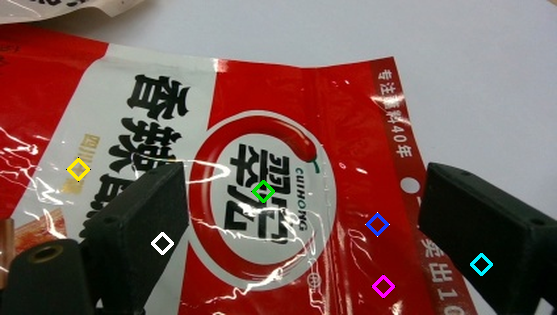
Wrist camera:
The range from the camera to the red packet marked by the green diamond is 4.9 inches.
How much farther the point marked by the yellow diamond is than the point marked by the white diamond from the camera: 1.4 inches.
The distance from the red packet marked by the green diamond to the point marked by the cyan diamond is 3.1 inches.
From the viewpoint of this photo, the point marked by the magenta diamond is 4.2 inches away.
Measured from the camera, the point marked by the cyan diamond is 2.8 inches away.
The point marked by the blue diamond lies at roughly 4.7 inches from the camera.
